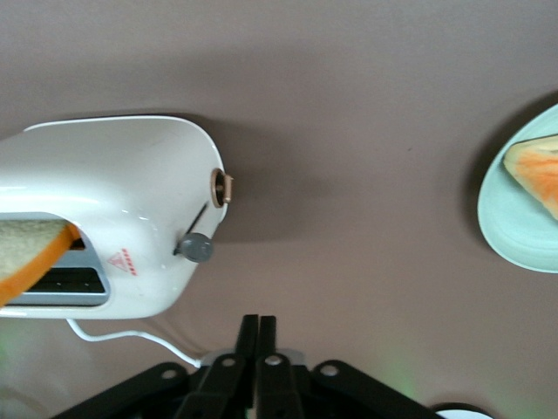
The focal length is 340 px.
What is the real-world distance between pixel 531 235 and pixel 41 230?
1.514 feet

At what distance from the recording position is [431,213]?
1.216ft

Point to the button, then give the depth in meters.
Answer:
[198,248], 0.245 meters

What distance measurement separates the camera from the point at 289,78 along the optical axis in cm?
31.7

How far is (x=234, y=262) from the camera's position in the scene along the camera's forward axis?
435 millimetres

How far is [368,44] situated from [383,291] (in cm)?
29.0

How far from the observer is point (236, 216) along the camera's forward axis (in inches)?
15.70

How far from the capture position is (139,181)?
233 millimetres

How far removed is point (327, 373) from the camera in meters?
0.102

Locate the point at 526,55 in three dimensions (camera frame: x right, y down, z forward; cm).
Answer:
(20.9, -13.3, 28.6)

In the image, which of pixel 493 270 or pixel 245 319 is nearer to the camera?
pixel 245 319

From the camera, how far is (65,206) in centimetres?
21.5

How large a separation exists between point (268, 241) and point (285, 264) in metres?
0.040

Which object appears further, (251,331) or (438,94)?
(438,94)

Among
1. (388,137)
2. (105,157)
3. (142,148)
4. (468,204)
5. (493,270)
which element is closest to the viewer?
(105,157)

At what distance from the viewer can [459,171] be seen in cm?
34.3

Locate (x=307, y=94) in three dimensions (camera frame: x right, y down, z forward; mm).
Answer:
(23, -111, 322)

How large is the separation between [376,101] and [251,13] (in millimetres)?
138
